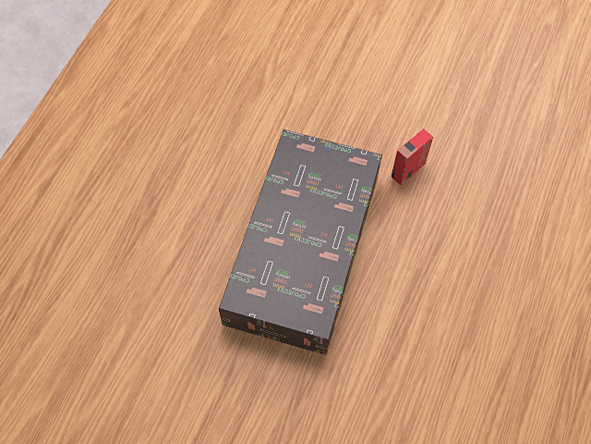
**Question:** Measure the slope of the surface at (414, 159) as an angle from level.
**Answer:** 89°

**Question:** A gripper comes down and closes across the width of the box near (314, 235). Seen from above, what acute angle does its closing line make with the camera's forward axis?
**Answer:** 73°

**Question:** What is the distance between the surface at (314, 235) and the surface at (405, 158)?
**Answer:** 15.4 cm

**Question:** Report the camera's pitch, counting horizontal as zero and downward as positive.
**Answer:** 64°

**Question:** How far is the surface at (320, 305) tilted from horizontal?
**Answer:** 0°

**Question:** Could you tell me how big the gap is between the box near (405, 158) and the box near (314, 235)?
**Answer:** 1.7 cm

